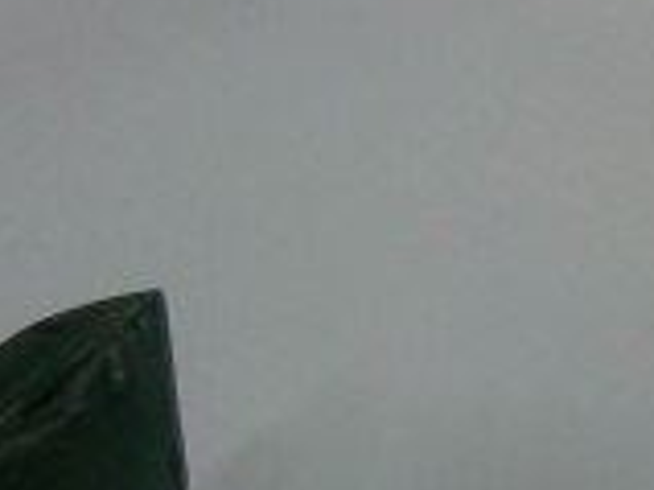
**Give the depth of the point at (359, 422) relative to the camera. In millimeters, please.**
157 millimeters

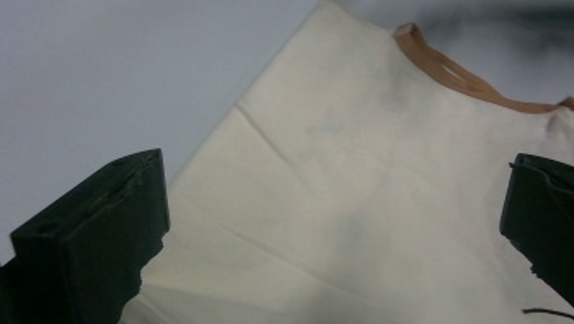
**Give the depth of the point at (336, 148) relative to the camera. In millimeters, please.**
221 millimeters

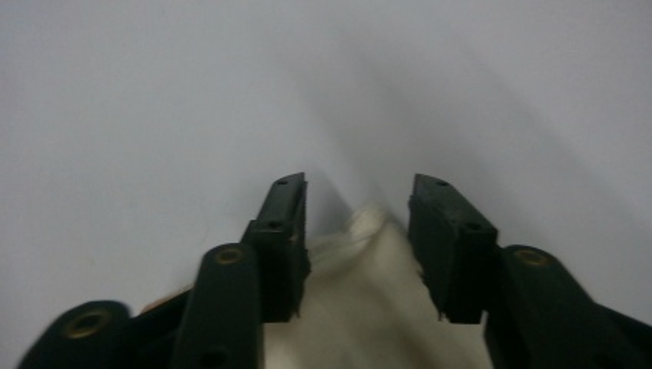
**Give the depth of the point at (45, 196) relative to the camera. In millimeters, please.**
119 millimeters

